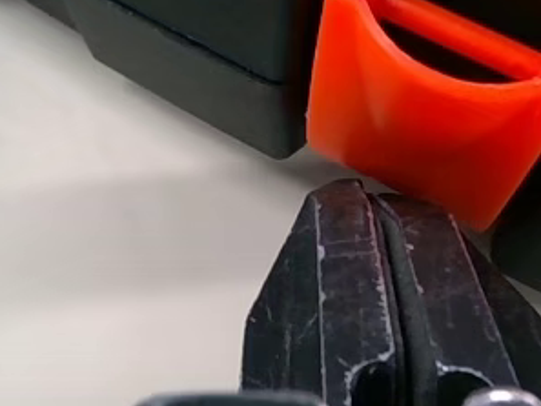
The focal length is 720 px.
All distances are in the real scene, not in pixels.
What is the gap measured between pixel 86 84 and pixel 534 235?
0.262ft

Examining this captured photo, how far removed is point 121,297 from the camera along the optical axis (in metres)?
0.111

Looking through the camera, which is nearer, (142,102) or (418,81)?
(418,81)

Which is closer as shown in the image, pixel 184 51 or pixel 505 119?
pixel 505 119

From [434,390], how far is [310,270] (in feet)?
0.056

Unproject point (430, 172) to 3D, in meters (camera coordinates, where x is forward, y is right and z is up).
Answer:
(0.079, 0.018, 0.004)

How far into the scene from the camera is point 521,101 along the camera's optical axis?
66 millimetres

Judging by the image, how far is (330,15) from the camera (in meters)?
0.073

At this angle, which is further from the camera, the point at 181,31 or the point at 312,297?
the point at 181,31

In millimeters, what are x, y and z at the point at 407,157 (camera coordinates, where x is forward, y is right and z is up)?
(79, 15, 5)

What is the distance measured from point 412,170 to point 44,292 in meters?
0.061

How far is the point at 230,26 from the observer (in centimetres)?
8.8

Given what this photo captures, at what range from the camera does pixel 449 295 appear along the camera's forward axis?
0.067 metres

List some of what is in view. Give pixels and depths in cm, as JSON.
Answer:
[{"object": "orange latch", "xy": [445, 110], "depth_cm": 7.0}]

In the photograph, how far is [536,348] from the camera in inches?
2.46

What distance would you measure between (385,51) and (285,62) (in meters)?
0.023

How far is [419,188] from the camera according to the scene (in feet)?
0.273

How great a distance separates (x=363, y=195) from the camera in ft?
0.260
